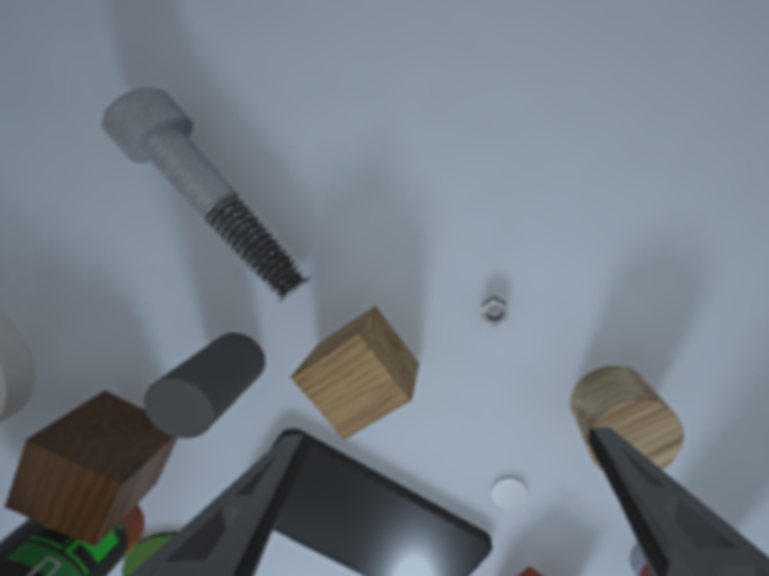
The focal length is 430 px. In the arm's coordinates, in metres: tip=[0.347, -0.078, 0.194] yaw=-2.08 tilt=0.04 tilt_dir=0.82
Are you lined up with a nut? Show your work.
Nut: at (497, 318)
Going straight down, the gripper lands at: (455, 293)
Gap right in the image ≈ 0.021 m
Gap up in the image ≈ -0.013 m
Image right, in the arm's axes = (cos(yaw), sin(yaw)) = (cos(-2.08), sin(-2.08)) = (-0.487, -0.873)
Image up, in the arm's axes = (-sin(yaw), cos(yaw)) = (0.873, -0.487)
Move = gap right × image right + gap up × image up = 0.021 × (-0.487, -0.873) + (-0.013) × (0.873, -0.487) = (-0.022, -0.012) m
Goal = tip + move = (0.347, -0.078) + (-0.022, -0.012) = (0.325, -0.090) m
Length of the move = √((-0.022)² + (-0.012)²) = 0.025 m
Lined up (within 0.02 m)? 0.025 ≥ 0.02, so no
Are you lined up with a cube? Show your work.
Cube: at (358, 374)
Going straight down, the gripper lands at: (455, 293)
Gap right in the image ≈ -0.045 m
Gap up in the image ≈ -0.026 m
Image right, in the arm's axes = (cos(yaw), sin(yaw)) = (cos(-2.08), sin(-2.08)) = (-0.487, -0.873)
Image up, in the arm's axes = (-sin(yaw), cos(yaw)) = (0.873, -0.487)
Move = gap right × image right + gap up × image up = -0.045 × (-0.487, -0.873) + (-0.026) × (0.873, -0.487) = (-0.001, 0.052) m
Goal = tip + move = (0.347, -0.078) + (-0.001, 0.052) = (0.346, -0.026) m
Length of the move = √((-0.001)² + 0.052²) = 0.052 m
Lined up (within 0.02 m)? 0.052 ≥ 0.02, so no
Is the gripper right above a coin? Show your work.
Coin: at (509, 492)
Going straight down, the gripper lands at: (455, 293)
Gap right in the image ≈ 0.030 m
Gap up in the image ≈ -0.126 m
Image right, in the arm's axes = (cos(yaw), sin(yaw)) = (cos(-2.08), sin(-2.08)) = (-0.487, -0.873)
Image up, in the arm's axes = (-sin(yaw), cos(yaw)) = (0.873, -0.487)
Move = gap right × image right + gap up × image up = 0.030 × (-0.487, -0.873) + (-0.126) × (0.873, -0.487) = (-0.125, 0.035) m
Goal = tip + move = (0.347, -0.078) + (-0.125, 0.035) = (0.222, -0.043) m
Length of the move = √((-0.125)² + 0.035²) = 0.130 m
Lined up (within 0.02 m)? 0.130 ≥ 0.02, so no
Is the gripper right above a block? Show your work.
Block: at (89, 467)
Going straight down, the gripper lands at: (455, 293)
Gap right in the image ≈ -0.179 m
Gap up in the image ≈ -0.073 m
Image right, in the arm's axes = (cos(yaw), sin(yaw)) = (cos(-2.08), sin(-2.08)) = (-0.487, -0.873)
Image up, in the arm's axes = (-sin(yaw), cos(yaw)) = (0.873, -0.487)
Move = gap right × image right + gap up × image up = -0.179 × (-0.487, -0.873) + (-0.073) × (0.873, -0.487) = (0.023, 0.192) m
Goal = tip + move = (0.347, -0.078) + (0.023, 0.192) = (0.370, 0.114) m
Length of the move = √(0.023² + 0.192²) = 0.193 m
Lined up (within 0.02 m)? 0.193 ≥ 0.02, so no
